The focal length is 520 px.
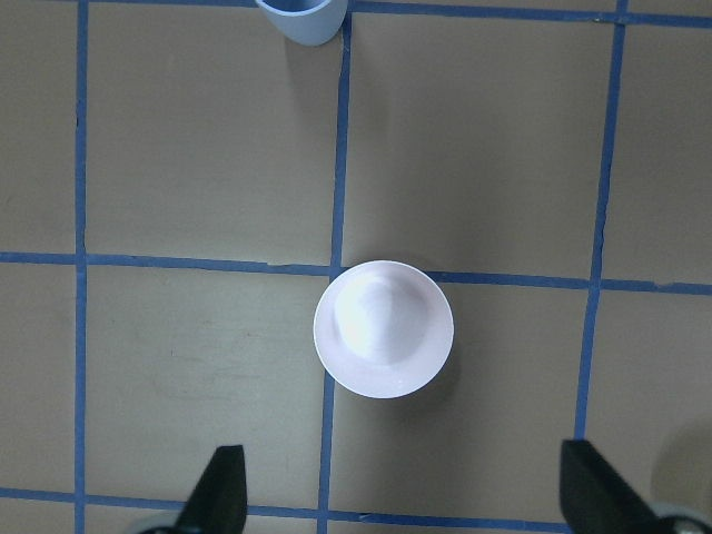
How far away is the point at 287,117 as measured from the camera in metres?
0.471

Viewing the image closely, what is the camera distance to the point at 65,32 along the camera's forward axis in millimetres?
468

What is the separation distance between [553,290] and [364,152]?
21.6 cm

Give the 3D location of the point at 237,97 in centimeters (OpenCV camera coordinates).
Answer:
(-11.1, -15.7, 47.0)

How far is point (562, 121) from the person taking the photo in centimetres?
46.5

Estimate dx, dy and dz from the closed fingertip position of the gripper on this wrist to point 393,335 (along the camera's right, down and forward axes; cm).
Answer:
(2.0, 0.5, 32.4)

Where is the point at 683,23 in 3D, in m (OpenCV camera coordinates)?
(0.288, -0.218, 0.455)

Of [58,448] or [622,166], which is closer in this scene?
[622,166]

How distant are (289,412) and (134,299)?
0.182 metres

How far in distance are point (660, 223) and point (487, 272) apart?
6.39 inches

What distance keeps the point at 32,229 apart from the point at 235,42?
0.846 ft

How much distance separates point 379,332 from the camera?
48.4 cm

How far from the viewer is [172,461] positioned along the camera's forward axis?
0.501 meters

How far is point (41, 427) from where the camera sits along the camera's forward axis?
50.1 centimetres

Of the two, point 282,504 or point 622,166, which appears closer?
point 622,166

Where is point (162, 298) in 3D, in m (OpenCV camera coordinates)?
(-0.185, 0.028, 0.488)

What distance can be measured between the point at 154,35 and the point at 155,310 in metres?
0.253

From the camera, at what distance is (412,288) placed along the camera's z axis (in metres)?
0.469

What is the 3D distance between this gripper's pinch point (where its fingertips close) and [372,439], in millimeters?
352

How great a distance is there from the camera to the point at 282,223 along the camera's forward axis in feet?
1.572

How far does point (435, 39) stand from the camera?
46.2 cm

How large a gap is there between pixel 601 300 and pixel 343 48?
330 millimetres

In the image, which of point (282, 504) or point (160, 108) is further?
point (282, 504)

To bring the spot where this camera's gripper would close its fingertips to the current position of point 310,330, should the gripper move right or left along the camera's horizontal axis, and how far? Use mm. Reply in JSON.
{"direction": "left", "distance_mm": 58}

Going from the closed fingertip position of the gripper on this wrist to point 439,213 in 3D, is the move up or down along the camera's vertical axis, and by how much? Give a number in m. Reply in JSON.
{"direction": "up", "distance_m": 0.109}
